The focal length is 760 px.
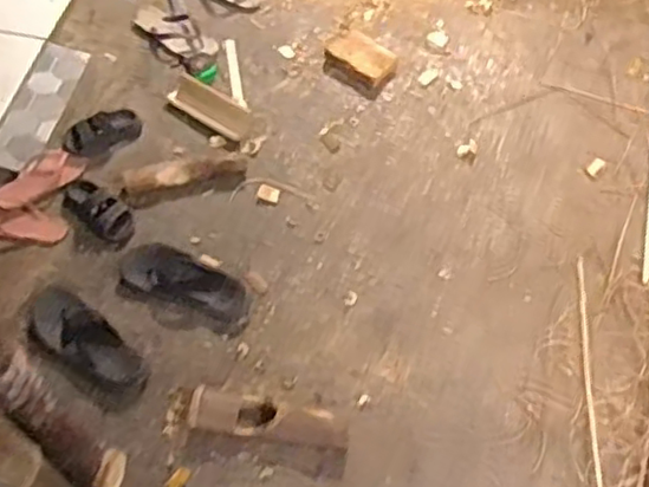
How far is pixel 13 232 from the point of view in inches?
66.12

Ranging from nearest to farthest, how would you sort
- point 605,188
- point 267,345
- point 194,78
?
1. point 267,345
2. point 605,188
3. point 194,78

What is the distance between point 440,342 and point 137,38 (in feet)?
3.703

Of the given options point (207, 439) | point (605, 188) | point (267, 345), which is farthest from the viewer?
point (605, 188)

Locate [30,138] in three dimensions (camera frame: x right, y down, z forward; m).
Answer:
(-0.692, -0.246, 1.801)

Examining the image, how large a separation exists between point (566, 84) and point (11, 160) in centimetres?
138.2

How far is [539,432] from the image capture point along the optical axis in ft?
4.766

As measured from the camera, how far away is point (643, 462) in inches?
54.98

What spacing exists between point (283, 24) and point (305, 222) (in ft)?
2.165

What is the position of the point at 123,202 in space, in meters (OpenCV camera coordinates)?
(-0.452, -0.092, 1.717)

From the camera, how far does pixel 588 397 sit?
148.8 cm

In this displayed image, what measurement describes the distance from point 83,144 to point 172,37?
15.86 inches

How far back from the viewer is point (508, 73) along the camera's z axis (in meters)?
1.984

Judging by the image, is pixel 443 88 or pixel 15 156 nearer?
pixel 15 156

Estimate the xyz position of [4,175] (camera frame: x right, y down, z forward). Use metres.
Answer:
(-0.734, -0.156, 1.758)

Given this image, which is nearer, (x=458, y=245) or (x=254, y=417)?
(x=254, y=417)

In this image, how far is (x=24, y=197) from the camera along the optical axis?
1.717 m

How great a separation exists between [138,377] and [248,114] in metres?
0.733

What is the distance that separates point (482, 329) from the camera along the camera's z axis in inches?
62.50

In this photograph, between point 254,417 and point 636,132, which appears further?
point 636,132

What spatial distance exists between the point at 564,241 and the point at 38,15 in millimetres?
1489

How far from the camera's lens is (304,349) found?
156.5cm

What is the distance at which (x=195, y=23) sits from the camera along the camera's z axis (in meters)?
2.046
